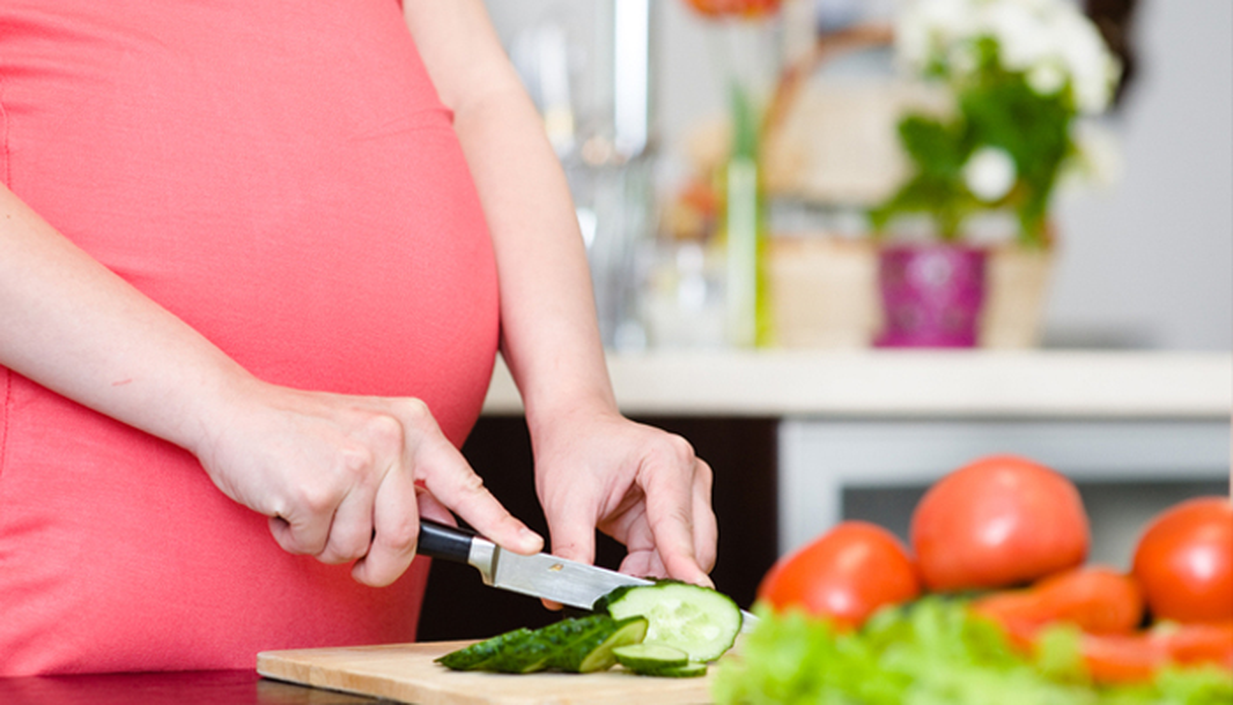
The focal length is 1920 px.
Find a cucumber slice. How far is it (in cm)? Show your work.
Position in the image: (680, 615)
Edges: (603, 598), (738, 633)
Span in pixels = sqrt((738 - 603)**2 + (633 - 598)**2) = 139 px
True span ~ 7.0 cm
Distance = focal length * true span / span in pixels = 1920 * 7.0 / 139 = 96.7 cm
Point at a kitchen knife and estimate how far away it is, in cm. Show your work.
Position in the image: (527, 568)
Edges: (421, 540), (753, 624)
Span in pixels = sqrt((753 - 421)**2 + (624 - 540)**2) = 342 px
True span ~ 18.3 cm
Distance = focal length * true span / span in pixels = 1920 * 18.3 / 342 = 102.7 cm
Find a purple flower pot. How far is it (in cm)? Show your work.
Position in the image: (930, 295)
Edges: (883, 346), (974, 247)
Span in pixels = sqrt((974 - 883)**2 + (346 - 247)**2) = 134 px
True span ~ 13.4 cm
Distance = focal length * true span / span in pixels = 1920 * 13.4 / 134 = 192.0 cm
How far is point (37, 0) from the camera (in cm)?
101.1
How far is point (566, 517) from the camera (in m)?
1.073
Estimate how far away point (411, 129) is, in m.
1.115
